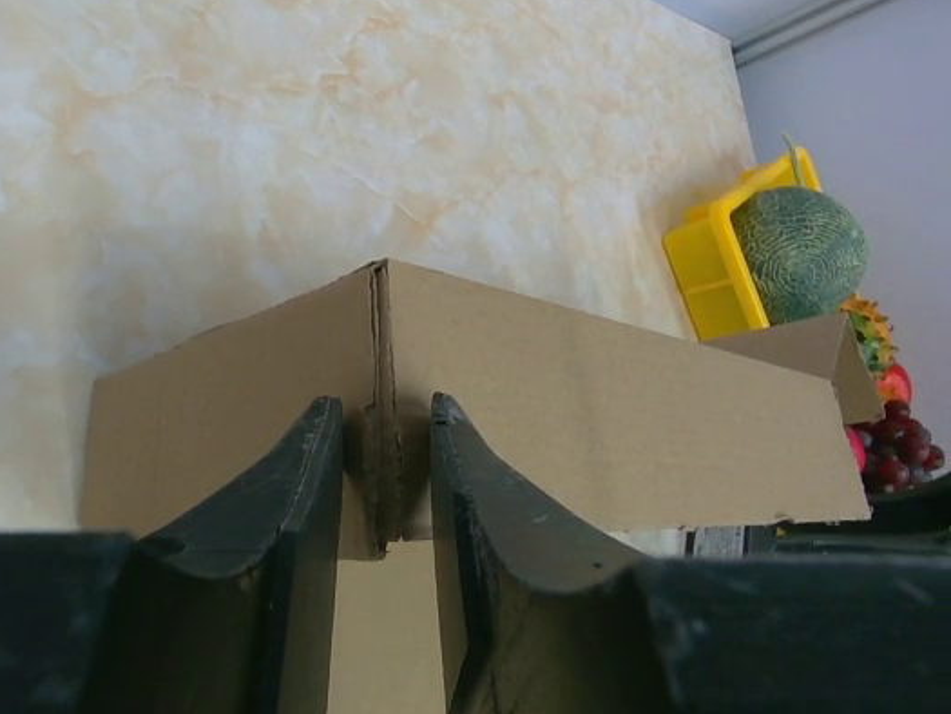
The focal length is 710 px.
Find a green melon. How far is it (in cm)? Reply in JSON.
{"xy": [803, 245], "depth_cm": 55.3}
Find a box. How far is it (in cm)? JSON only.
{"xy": [647, 430], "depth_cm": 20.1}
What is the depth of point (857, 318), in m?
0.611
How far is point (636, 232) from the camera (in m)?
0.584
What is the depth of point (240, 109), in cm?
35.6
